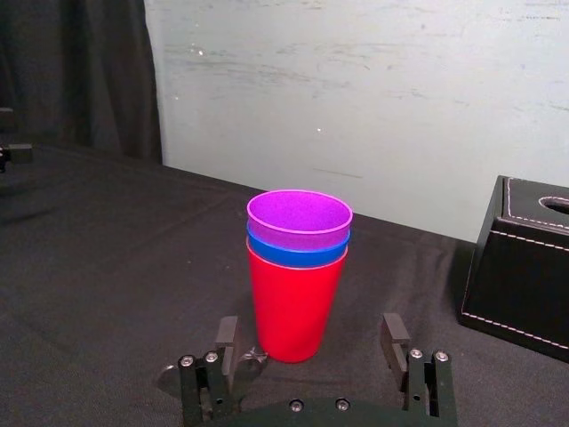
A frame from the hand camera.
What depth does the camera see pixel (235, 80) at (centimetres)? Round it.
81 cm.
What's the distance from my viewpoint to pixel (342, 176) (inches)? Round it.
30 in.
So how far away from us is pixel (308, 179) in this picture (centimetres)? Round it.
81 cm.
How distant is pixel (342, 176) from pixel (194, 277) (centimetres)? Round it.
52 cm.
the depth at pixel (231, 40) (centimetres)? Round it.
78 cm.
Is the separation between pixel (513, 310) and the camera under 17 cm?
No.
